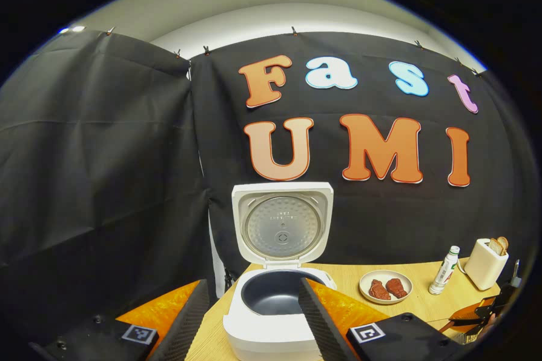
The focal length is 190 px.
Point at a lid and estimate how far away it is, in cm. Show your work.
Position in the image: (281, 210)
Opposite edges: (235, 226), (329, 222)
Apparent span = sqrt((329 - 235)^2 + (226 - 222)^2) = 94 px
True span: about 23.2 cm
Depth = focal length * true span / apparent span = 190 * 23.2 / 94 = 46.9 cm
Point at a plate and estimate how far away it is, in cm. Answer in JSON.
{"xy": [381, 275], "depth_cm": 53.5}
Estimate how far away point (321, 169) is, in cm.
74.6
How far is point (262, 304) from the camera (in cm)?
48.7
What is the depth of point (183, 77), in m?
0.886
